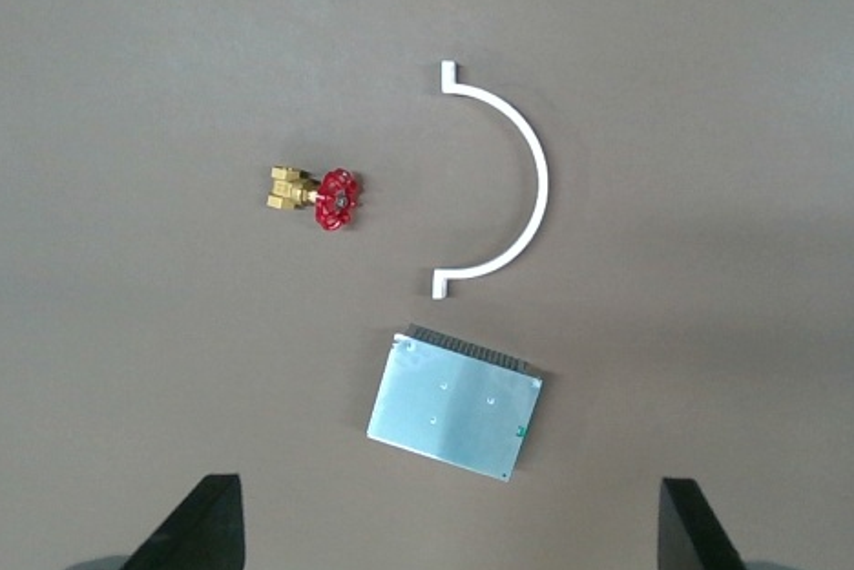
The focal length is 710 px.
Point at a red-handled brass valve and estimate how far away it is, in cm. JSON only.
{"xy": [296, 190], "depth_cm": 59.5}
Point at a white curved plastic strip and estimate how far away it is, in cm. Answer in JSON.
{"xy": [449, 86], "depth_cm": 57.9}
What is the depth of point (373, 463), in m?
0.653
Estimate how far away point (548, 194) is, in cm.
60.5
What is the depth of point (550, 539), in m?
0.654
